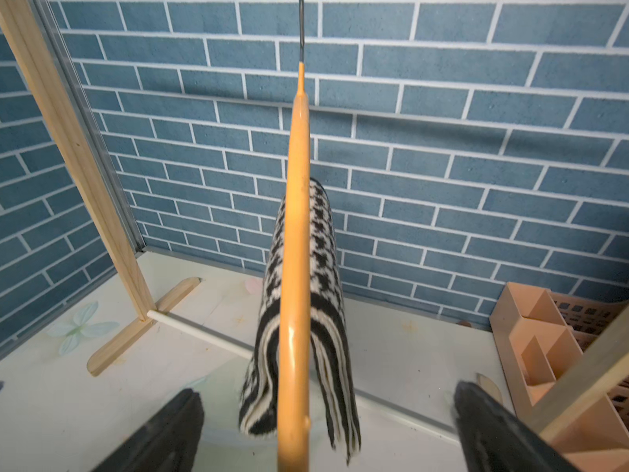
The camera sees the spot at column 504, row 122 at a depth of 36.7 cm.
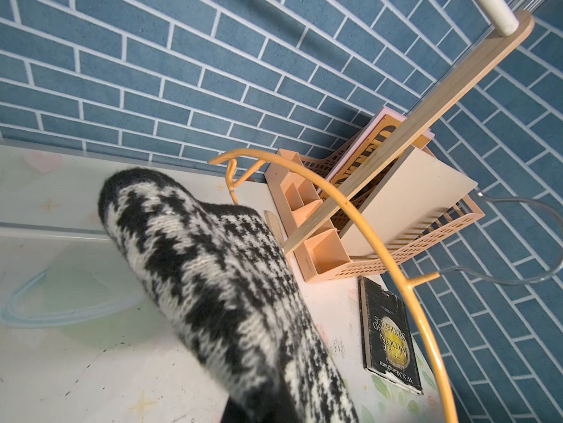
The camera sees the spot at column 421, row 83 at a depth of 65.0 cm.
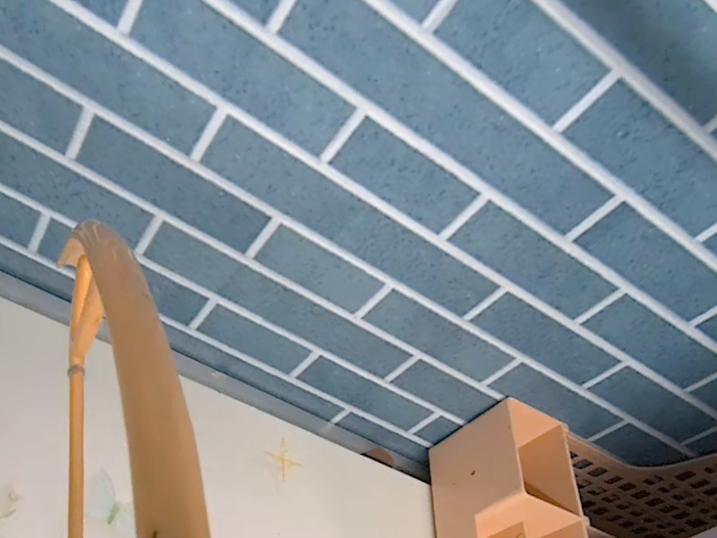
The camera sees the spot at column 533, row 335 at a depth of 51.7 cm.
